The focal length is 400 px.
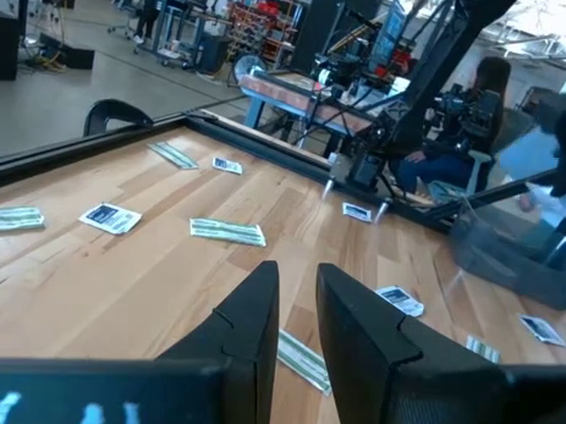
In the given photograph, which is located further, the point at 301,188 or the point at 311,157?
the point at 311,157

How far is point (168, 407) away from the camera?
35 mm

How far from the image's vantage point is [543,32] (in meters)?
3.30

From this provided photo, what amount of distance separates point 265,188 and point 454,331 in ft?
1.12

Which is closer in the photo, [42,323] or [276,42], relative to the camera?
[42,323]

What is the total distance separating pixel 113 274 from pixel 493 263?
547 mm

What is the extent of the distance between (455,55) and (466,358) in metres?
0.66

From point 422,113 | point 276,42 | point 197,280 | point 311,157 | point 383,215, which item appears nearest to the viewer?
point 197,280

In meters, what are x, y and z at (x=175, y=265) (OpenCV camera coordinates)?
(-0.105, 0.052, 0.382)

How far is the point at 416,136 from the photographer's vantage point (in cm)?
69.2

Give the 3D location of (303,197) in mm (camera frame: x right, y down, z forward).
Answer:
(34, -25, 672)

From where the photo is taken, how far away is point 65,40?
3.94 m

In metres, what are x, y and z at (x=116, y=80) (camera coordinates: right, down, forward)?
(-1.793, -1.420, 4.185)

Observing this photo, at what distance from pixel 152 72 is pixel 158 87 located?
42.3 cm

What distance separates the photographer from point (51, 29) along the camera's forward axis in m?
4.06

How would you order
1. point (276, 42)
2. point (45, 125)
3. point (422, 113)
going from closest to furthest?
point (422, 113) → point (45, 125) → point (276, 42)

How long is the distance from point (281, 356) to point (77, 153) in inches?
14.73

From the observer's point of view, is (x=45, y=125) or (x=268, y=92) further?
(x=45, y=125)

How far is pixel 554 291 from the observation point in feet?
2.02

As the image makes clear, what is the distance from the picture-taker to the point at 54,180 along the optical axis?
17.41 inches

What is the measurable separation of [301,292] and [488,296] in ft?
1.05

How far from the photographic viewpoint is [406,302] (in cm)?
47.9

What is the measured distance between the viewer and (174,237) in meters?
0.42
